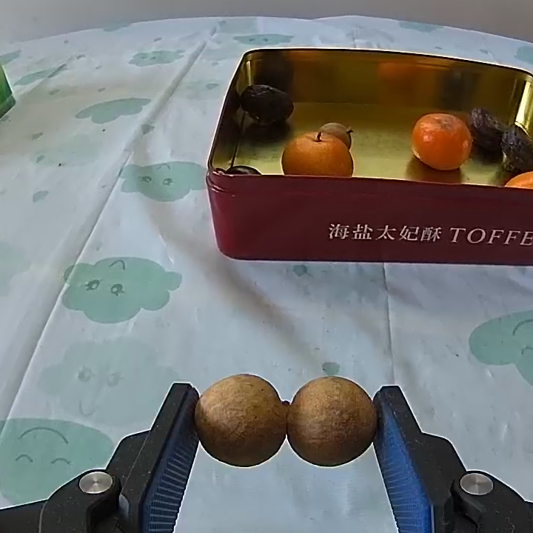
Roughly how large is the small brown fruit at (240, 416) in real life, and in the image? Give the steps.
Real size ≈ 2.3 cm
Endpoints: (240, 374), (240, 466)
Size in the image = 466 − 374 = 92 px
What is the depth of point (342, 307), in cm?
21.5
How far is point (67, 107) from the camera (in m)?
0.378
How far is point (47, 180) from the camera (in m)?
0.295
